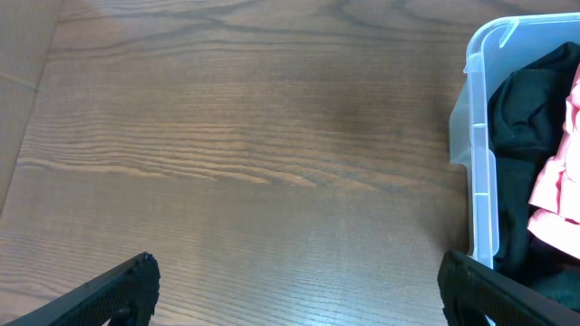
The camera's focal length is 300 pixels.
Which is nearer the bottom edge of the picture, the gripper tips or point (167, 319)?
Point (167, 319) is closer to the bottom edge than the gripper tips.
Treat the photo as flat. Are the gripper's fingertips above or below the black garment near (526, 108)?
The gripper's fingertips appear below the black garment near (526, 108) in the photo.
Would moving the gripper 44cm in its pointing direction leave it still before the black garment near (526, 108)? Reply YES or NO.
NO
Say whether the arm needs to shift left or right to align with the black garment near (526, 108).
The answer is right.
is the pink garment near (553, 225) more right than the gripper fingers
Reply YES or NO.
YES
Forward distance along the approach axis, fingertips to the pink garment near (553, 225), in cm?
Approximately 11.3cm.
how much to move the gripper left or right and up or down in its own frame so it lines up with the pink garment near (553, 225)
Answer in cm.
Go 20.4cm right and 7.1cm down.
